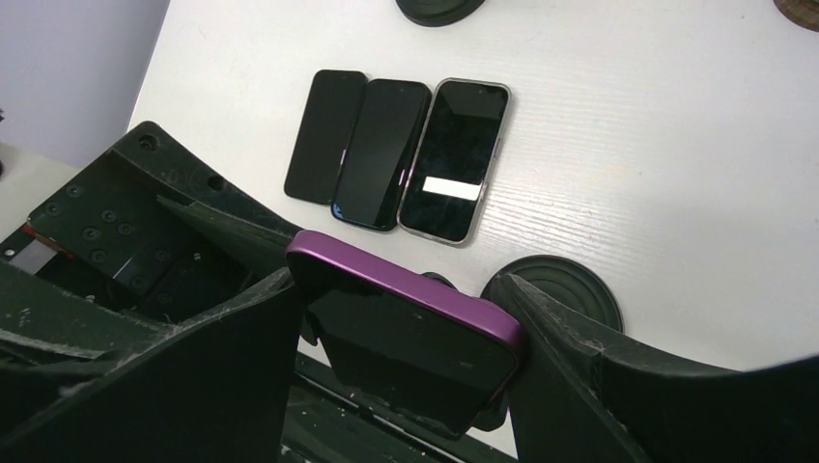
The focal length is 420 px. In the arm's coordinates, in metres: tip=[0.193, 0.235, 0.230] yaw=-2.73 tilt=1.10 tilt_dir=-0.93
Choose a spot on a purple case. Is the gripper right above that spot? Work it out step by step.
Purple case: at (473, 313)
Going straight down, the gripper lands at: (399, 280)
Offset right in the image: about 0.036 m
Offset up in the image: about -0.011 m
Image right, in the arm's axes = (cos(yaw), sin(yaw)) = (cos(-2.73), sin(-2.73)) = (-0.916, -0.400)
Image up, in the arm's axes = (-sin(yaw), cos(yaw)) = (0.400, -0.916)
Move = offset right * image right + offset up * image up = 0.036 * (-0.916, -0.400) + (-0.011) * (0.400, -0.916) = (-0.037, -0.004) m
Goal = tip + move = (0.193, 0.235) + (-0.037, -0.004) = (0.156, 0.231) m
Length of the move = sqrt((-0.037)^2 + (-0.004)^2) = 0.037 m
Lined up (within 0.02 m)? 0.037 >= 0.02, so no
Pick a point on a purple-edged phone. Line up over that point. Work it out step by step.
Purple-edged phone: at (425, 346)
Going straight down, the gripper lands at: (399, 280)
Offset right in the image: about 0.018 m
Offset up in the image: about -0.021 m
Image right, in the arm's axes = (cos(yaw), sin(yaw)) = (cos(-2.73), sin(-2.73)) = (-0.916, -0.400)
Image up, in the arm's axes = (-sin(yaw), cos(yaw)) = (0.400, -0.916)
Move = offset right * image right + offset up * image up = 0.018 * (-0.916, -0.400) + (-0.021) * (0.400, -0.916) = (-0.025, 0.012) m
Goal = tip + move = (0.193, 0.235) + (-0.025, 0.012) = (0.168, 0.247) m
Length of the move = sqrt((-0.025)^2 + 0.012^2) = 0.028 m
Lined up before moving (within 0.02 m)? 0.028 >= 0.02, so no
